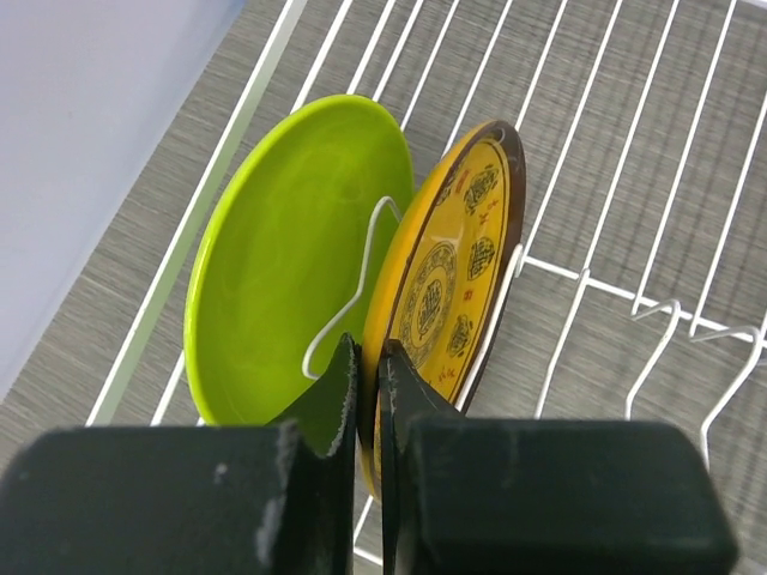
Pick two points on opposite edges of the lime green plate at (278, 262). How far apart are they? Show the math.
Real span ≈ 12.7 cm
Opposite edges: (200, 412), (369, 100)
Span in the image = √((369 - 200)² + (412 - 100)²) = 355 px
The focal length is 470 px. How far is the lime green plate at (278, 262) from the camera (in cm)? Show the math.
Distance from the camera = focal length · real span / span in the image = 470 · 12.7 / 355 = 16.8 cm
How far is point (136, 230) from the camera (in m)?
0.292
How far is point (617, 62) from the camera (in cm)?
27.8
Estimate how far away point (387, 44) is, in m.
0.294
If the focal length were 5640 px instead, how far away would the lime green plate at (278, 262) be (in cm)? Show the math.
Distance from the camera = focal length · real span / span in the image = 5640 · 12.7 / 355 = 201.8 cm
